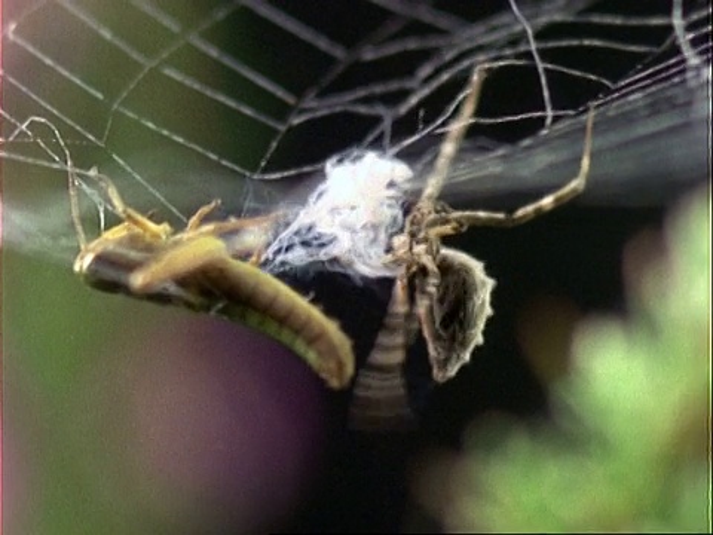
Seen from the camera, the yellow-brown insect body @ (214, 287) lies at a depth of 11.6 cm.
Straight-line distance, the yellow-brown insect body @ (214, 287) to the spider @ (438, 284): 1.6 cm.
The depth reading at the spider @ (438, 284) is 11.7 cm.
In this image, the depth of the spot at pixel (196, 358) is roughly 12.2 cm.
